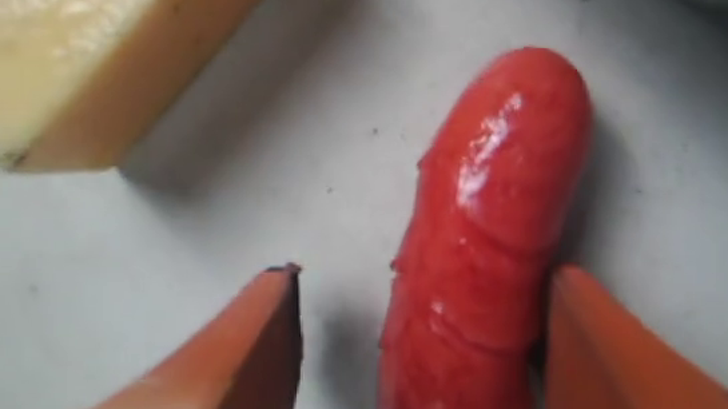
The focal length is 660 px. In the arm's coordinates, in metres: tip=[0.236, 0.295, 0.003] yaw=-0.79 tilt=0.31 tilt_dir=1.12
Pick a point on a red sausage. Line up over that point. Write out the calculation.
Red sausage: pixel (484, 258)
Spot straight below the gripper: (422, 311)
Offset right in the image ≈ 0.011 m
Offset up in the image ≈ 0.014 m
Image right, in the arm's axes = (cos(yaw), sin(yaw)) = (cos(-0.79), sin(-0.79)) = (0.704, -0.710)
Image up, in the arm's axes = (-sin(yaw), cos(yaw)) = (0.710, 0.704)
Move = offset right · image right + offset up · image up = 0.011 · (0.704, -0.710) + 0.014 · (0.710, 0.704) = (0.018, 0.002) m
New position = tip + move = (0.236, 0.295) + (0.018, 0.002) = (0.254, 0.297) m
Distance to move = √(0.018² + 0.002²) = 0.018 m
Lined up to begin with (within 0.02 m)? 0.018 < 0.02, so yes
